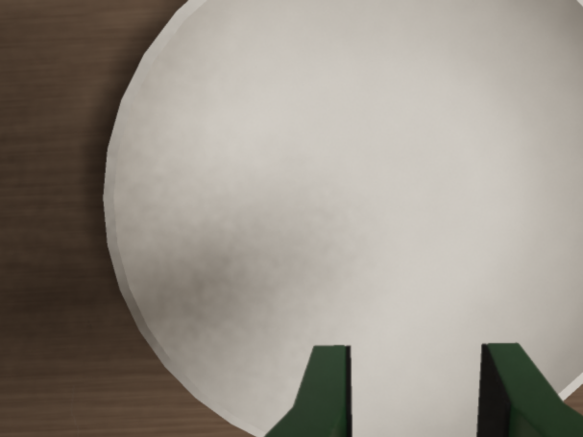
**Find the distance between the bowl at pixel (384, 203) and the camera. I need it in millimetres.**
The camera is 232 mm from the bowl.

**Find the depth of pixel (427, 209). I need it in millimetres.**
233 mm, roughly.

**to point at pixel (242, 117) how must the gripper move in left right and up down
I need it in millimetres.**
Jog 45 mm to the left and 27 mm up.

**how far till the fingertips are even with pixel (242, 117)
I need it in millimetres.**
123 mm or so.

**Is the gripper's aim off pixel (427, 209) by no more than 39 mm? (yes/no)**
Yes

